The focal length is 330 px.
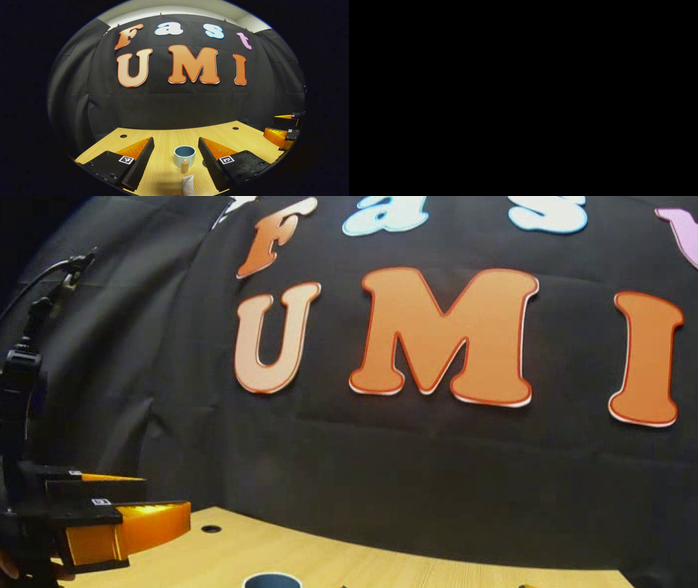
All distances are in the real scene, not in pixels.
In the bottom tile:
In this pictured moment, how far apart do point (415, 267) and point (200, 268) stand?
0.827 metres

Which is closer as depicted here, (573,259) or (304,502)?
(573,259)

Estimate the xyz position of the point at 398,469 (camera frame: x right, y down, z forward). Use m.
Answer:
(0.094, 0.173, 0.600)

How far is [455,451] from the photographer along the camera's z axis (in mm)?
547

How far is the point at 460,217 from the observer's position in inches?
23.53

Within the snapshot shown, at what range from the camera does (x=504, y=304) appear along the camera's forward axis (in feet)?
1.705

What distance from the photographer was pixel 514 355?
1.653 ft

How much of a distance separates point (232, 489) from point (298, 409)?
349mm

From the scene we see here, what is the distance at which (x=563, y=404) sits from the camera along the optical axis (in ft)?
1.482

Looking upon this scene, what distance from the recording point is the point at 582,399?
0.434 meters

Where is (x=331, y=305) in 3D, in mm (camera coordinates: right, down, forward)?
(-49, -229, 720)

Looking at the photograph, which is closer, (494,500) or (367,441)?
(494,500)

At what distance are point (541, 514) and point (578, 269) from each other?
54.5 centimetres

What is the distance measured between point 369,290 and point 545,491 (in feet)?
1.917

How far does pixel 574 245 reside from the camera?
45.9cm

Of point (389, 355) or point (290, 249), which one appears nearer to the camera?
point (389, 355)

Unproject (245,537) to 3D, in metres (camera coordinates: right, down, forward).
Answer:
(-0.257, 0.350, 0.630)

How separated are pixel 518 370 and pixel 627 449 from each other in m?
0.256

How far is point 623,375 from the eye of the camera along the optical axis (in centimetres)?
39.7

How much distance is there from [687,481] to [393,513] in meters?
0.605

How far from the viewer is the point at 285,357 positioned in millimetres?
765
